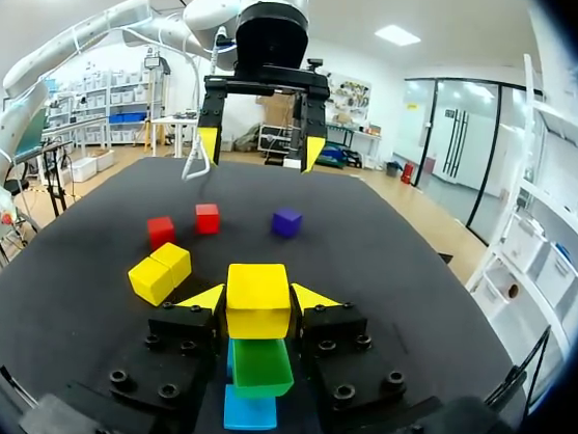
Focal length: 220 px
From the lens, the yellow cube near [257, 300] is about 3.7 in away.
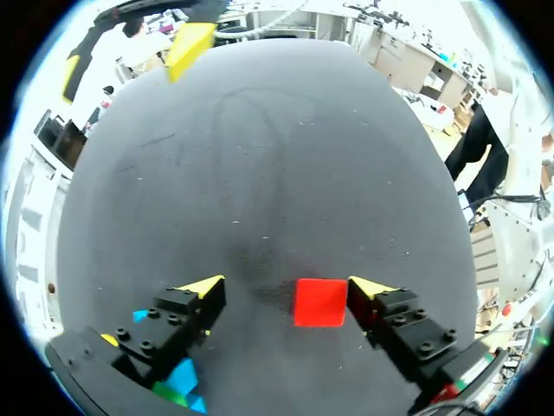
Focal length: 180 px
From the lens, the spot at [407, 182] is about 6.5 in away.
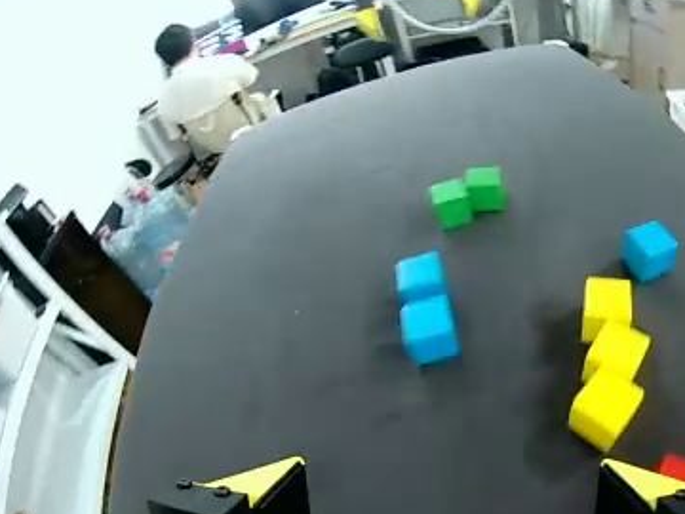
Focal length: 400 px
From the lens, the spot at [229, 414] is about 12.0 in away.
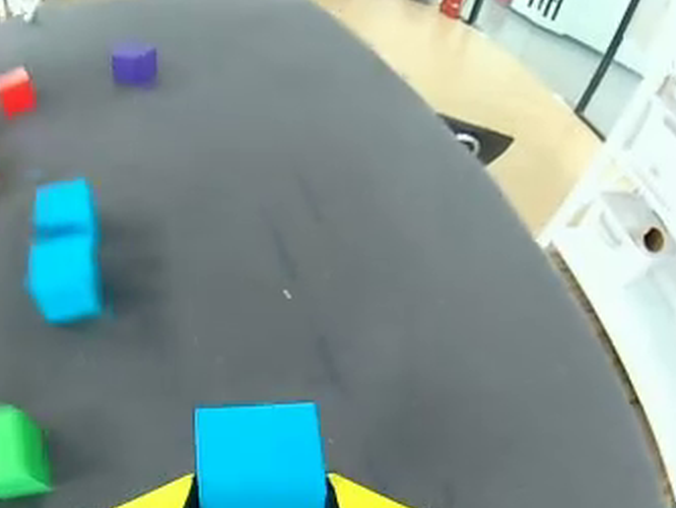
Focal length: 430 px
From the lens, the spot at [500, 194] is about 14.1 in away.
